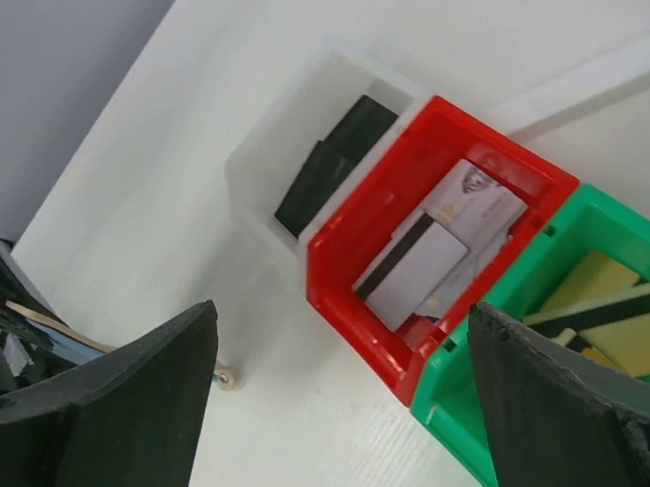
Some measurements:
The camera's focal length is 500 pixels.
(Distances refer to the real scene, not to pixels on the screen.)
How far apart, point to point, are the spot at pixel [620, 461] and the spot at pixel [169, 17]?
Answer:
Close to 735 millimetres.
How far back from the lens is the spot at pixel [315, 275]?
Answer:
I'd say 375 millimetres.
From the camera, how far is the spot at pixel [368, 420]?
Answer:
It's 380 millimetres away.
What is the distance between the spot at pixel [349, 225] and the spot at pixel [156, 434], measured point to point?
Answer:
My estimate is 271 millimetres.
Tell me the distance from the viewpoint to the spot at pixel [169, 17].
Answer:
It's about 675 millimetres away.
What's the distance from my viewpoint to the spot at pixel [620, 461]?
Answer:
About 64 millimetres from the camera.
